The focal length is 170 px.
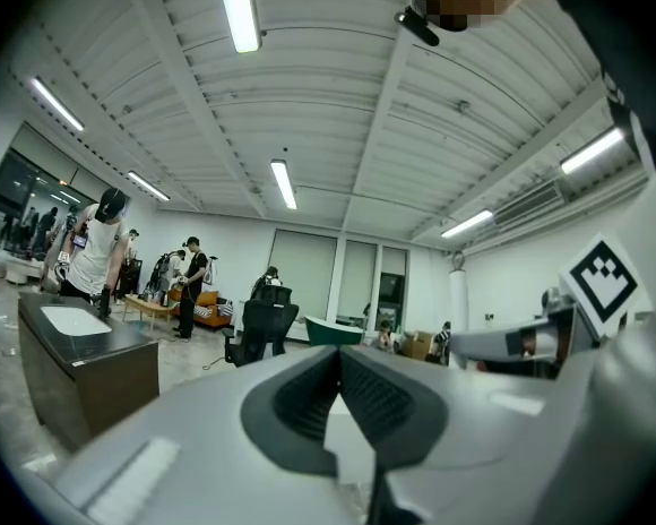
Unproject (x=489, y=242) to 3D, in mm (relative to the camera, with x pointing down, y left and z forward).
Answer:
(-397, -3230, 2620)

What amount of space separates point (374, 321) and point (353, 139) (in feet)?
11.342

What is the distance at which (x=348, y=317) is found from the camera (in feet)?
12.162

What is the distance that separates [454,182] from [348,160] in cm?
152.0

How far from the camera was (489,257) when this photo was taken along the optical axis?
2.915m

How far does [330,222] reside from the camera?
376.8 centimetres

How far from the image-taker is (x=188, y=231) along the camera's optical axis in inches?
145.63

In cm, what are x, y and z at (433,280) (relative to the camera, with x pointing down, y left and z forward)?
(44.1, -262.8, 380.6)

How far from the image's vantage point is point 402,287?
391.6 cm

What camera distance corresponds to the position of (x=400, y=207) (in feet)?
9.338

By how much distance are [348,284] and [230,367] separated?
2.804 metres

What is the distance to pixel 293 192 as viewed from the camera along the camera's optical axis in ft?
7.935

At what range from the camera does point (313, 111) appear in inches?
53.45

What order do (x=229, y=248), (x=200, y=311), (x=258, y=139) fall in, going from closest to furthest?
(x=258, y=139) < (x=200, y=311) < (x=229, y=248)

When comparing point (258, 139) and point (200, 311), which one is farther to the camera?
point (200, 311)

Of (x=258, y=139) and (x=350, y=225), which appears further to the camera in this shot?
(x=350, y=225)

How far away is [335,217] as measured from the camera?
12.078ft

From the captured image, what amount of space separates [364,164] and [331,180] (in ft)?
2.350

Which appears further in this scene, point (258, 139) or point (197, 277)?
point (197, 277)

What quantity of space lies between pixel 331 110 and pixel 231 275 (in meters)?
3.662

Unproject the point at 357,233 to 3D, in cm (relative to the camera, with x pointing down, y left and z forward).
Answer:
(-69.9, -72.3, 402.6)

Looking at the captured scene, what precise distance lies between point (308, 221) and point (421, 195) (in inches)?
92.39

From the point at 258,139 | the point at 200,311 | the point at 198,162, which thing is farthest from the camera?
the point at 200,311
